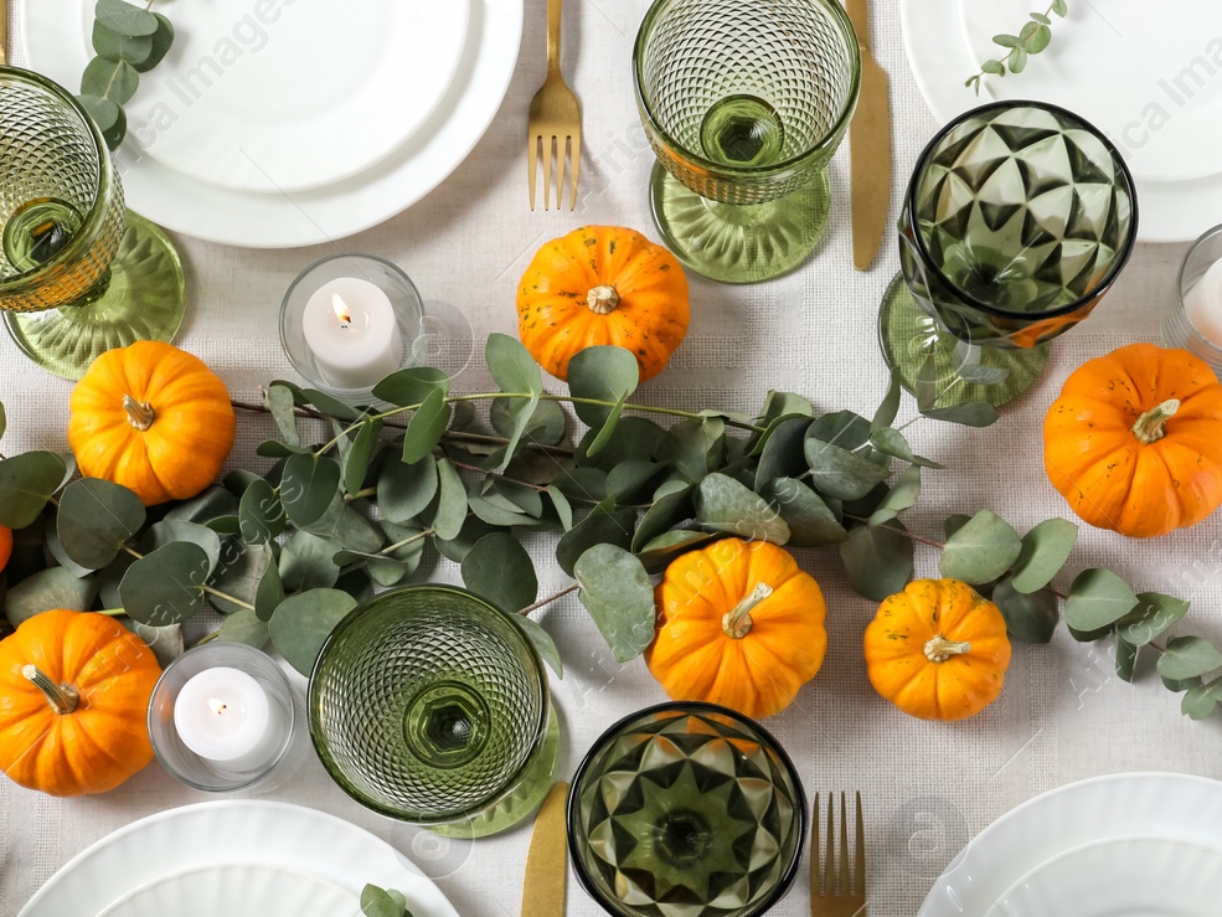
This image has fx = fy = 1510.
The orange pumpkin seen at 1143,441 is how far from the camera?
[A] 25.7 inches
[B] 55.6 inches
A
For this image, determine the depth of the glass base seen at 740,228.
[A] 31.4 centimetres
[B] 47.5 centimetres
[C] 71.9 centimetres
C
